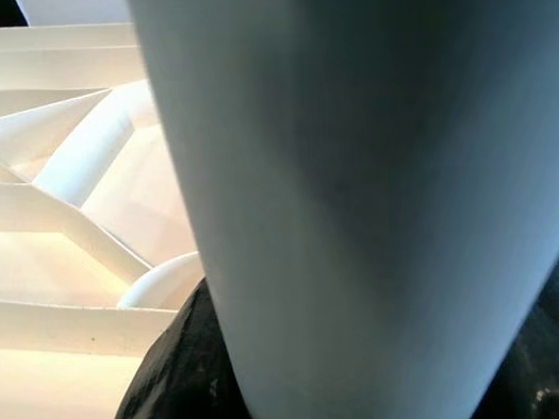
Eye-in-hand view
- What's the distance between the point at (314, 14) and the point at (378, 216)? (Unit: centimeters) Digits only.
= 2.1
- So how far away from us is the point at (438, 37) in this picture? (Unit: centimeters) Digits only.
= 3.7
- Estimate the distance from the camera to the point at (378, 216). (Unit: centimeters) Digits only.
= 4.6
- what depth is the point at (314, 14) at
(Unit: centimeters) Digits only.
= 3.8
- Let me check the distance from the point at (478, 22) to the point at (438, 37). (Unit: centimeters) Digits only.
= 0.4
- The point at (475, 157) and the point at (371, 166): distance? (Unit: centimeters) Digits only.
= 1.1
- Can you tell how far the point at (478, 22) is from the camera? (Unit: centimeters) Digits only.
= 3.7
